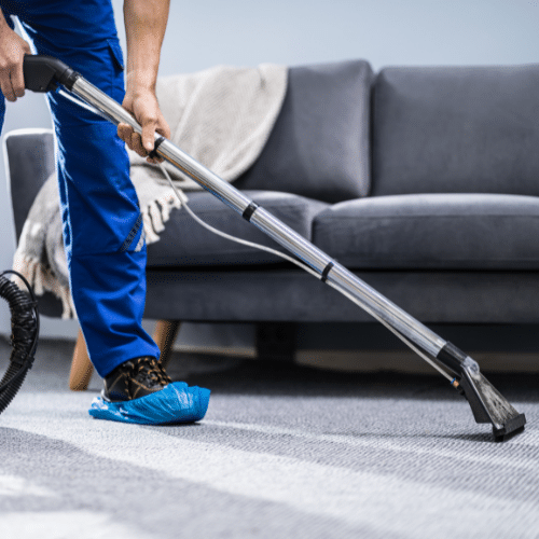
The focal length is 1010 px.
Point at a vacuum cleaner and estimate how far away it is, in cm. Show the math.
Position in the image: (304, 253)
Opposite edges: (37, 55), (524, 422)
Size in pixels = √((524 - 37)² + (422 - 55)²) = 610 px
True size ≈ 134.5 cm
Distance = focal length · true size / size in pixels = 1010 · 134.5 / 610 = 222.7 cm
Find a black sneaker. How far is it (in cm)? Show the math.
Position in the image: (135, 379)
Opposite edges: (101, 391), (164, 370)
Size in pixels = √((164 - 101)² + (391 - 370)²) = 66 px
True size ≈ 15.3 cm
Distance = focal length · true size / size in pixels = 1010 · 15.3 / 66 = 234.1 cm
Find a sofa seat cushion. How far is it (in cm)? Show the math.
Position in the image: (232, 223)
Opposite edges: (148, 249), (327, 206)
Size in pixels = √((327 - 148)² + (249 - 206)²) = 184 px
True size ≈ 51.8 cm
Distance = focal length · true size / size in pixels = 1010 · 51.8 / 184 = 284.3 cm
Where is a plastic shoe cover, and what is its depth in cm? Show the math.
Position in the image: (156, 406)
Opposite edges: (90, 413), (208, 401)
Size in pixels = √((208 - 90)² + (413 - 401)²) = 119 px
True size ≈ 26.7 cm
Distance = focal length · true size / size in pixels = 1010 · 26.7 / 119 = 226.6 cm
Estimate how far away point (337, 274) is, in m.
2.23
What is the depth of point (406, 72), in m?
3.70
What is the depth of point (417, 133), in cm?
359.9
